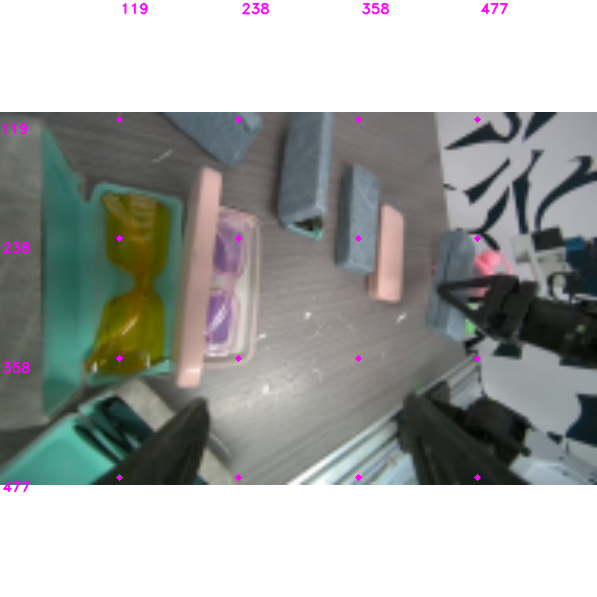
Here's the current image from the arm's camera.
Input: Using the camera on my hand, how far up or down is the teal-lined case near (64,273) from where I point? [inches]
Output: 1.1 in up
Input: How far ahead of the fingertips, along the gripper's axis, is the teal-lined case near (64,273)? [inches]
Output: 3.4 in
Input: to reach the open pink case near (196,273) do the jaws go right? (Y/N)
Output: N
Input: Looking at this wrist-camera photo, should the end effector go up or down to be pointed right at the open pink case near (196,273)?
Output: Up
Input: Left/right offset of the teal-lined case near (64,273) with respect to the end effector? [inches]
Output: 7.2 in to the left
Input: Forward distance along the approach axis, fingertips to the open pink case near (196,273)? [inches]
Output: 3.2 in
